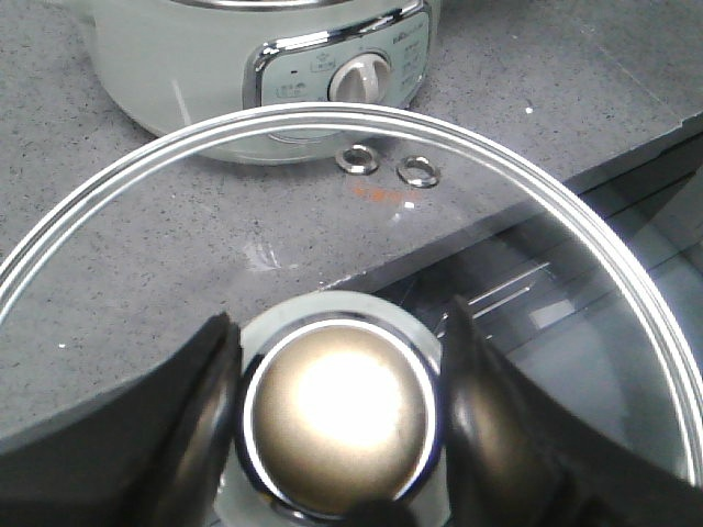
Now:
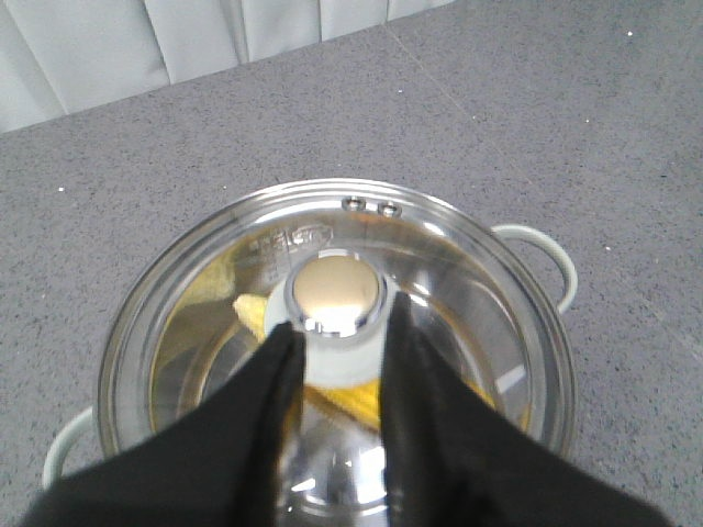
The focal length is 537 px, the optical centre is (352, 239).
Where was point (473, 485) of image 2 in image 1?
on the gripper
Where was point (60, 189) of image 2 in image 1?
out of view
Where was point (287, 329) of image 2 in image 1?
on the gripper
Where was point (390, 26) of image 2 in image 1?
out of view
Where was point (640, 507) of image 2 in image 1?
on the gripper
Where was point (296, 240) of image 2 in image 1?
out of view
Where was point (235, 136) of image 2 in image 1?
out of view
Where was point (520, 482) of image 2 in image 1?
on the gripper
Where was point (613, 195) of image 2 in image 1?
out of view
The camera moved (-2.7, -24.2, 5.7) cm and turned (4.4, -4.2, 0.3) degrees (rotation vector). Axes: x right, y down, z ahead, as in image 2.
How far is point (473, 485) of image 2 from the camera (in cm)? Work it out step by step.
Same point in image 1: it moves with the camera, so can't triangulate
Depth by eye ≈ 6.7 cm
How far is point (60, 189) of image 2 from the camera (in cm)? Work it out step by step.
Same point in image 1: out of view, so can't triangulate
Depth by eye ≈ 52.9 cm
